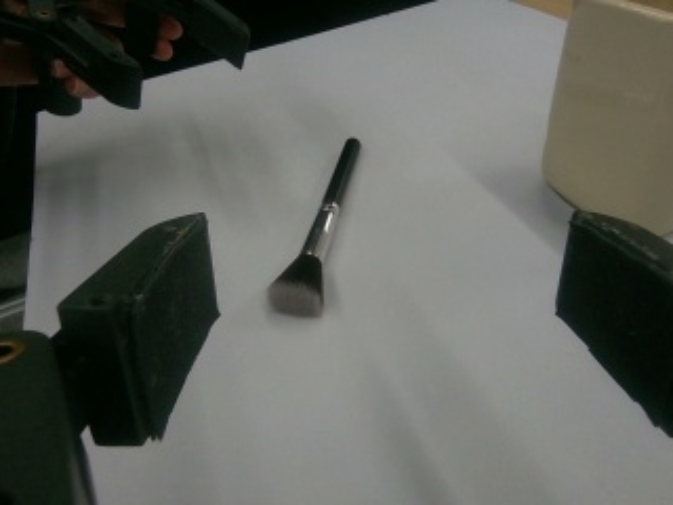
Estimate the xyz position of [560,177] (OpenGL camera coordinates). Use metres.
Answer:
(0.125, 0.042, -0.250)

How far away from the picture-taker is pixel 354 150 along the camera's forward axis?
314 mm

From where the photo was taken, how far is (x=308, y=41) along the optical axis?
500 mm

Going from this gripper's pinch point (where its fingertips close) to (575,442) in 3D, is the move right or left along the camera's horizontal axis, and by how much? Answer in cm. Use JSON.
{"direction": "right", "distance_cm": 7.6}

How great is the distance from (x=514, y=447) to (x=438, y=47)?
1.276 ft

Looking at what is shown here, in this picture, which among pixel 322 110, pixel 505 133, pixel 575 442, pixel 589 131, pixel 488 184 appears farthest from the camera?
pixel 322 110

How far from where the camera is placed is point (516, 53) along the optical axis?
0.410 meters

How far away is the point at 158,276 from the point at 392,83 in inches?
14.74

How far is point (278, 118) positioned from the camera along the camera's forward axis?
14.88 inches

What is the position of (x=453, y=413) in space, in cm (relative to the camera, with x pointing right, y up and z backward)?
(4.7, -6.5, -18.1)

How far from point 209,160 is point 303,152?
0.072 meters

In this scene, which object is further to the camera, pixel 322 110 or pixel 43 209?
pixel 322 110

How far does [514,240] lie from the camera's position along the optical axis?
0.799 ft

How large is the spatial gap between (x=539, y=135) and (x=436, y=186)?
90 mm

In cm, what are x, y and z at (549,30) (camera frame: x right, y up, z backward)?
(21.0, 21.8, -43.9)

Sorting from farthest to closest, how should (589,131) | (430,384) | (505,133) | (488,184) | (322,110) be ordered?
(322,110) → (505,133) → (488,184) → (589,131) → (430,384)

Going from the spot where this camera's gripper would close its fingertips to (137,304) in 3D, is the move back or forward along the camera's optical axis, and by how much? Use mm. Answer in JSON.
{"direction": "back", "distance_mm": 54}

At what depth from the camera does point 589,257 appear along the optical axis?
0.301 ft

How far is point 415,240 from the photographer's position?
254 millimetres

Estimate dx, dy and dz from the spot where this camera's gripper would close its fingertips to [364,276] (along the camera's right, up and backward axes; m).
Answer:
(0.002, -0.006, -0.129)

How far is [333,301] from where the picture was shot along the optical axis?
23.2 centimetres

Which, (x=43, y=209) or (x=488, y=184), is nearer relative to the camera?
(x=488, y=184)

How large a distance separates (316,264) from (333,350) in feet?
0.152

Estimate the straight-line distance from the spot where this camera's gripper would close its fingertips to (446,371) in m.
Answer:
0.101

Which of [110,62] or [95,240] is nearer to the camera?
[110,62]

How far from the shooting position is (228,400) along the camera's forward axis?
0.201 m

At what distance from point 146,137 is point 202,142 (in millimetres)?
55
